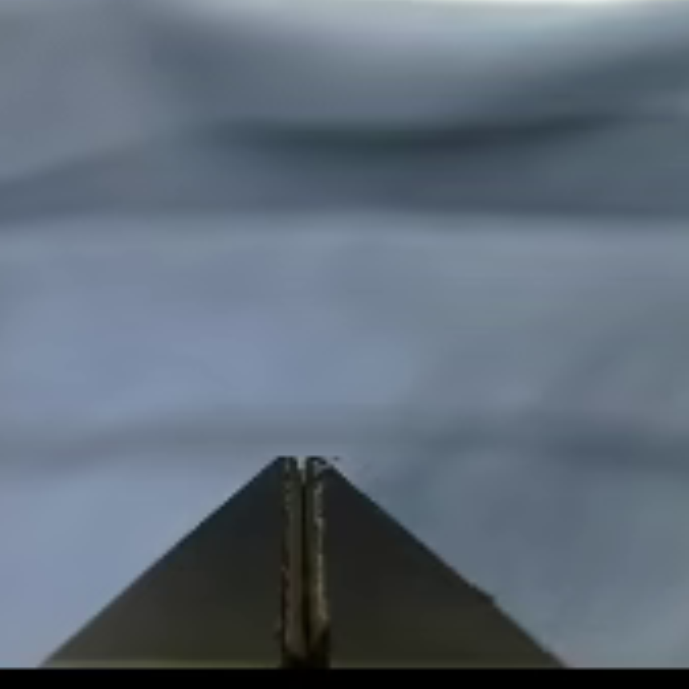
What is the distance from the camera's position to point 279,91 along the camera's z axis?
253 millimetres

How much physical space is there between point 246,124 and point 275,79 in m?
0.014

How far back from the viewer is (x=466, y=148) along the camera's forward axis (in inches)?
11.64

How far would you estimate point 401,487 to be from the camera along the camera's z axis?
0.296 m

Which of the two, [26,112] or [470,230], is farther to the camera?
[470,230]

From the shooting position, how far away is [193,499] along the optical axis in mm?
253

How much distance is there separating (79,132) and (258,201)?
51 mm

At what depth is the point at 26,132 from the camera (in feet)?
0.704

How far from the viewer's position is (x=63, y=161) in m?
0.220

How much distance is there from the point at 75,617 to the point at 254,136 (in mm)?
128

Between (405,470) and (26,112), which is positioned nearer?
(26,112)

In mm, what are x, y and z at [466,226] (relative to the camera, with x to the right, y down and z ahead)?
(37, -36, 299)

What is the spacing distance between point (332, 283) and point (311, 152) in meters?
0.036

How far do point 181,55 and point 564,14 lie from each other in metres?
0.140

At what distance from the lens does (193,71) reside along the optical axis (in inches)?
9.32

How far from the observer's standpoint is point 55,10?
21.4 cm

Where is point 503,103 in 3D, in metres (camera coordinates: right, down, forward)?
(0.049, -0.074, 0.303)

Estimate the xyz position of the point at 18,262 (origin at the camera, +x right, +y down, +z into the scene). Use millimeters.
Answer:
(-73, -18, 217)

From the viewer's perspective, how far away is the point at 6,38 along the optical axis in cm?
20.9

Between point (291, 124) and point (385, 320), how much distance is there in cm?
6.4
